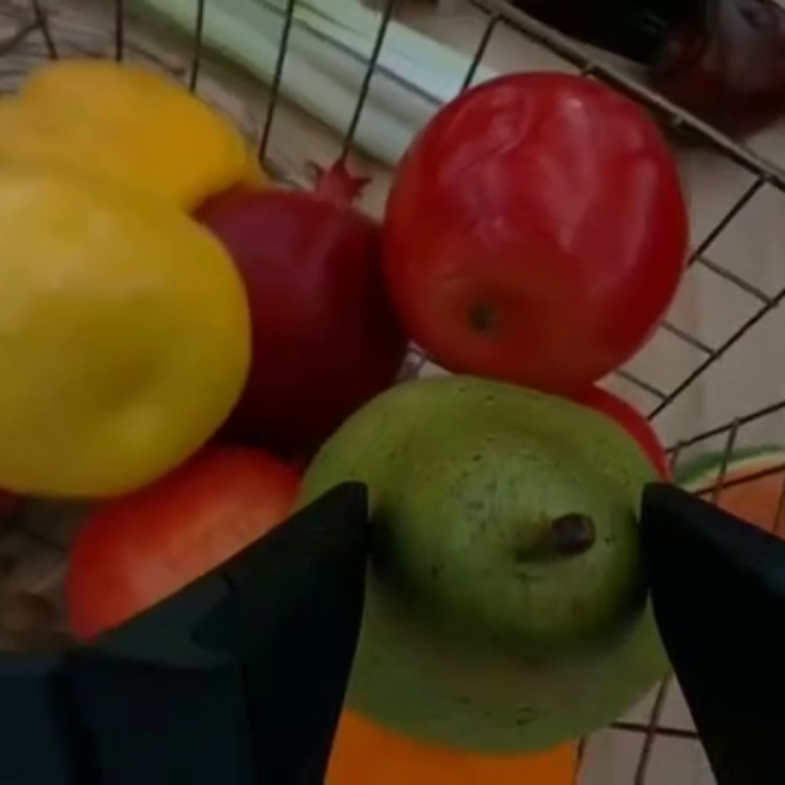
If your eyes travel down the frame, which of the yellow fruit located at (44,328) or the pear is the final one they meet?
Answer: the pear
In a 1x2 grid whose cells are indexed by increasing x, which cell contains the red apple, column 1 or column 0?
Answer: column 1
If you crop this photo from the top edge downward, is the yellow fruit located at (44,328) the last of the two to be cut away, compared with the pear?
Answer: no
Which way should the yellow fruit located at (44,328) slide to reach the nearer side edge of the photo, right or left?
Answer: left
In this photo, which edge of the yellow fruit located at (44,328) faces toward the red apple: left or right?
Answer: right
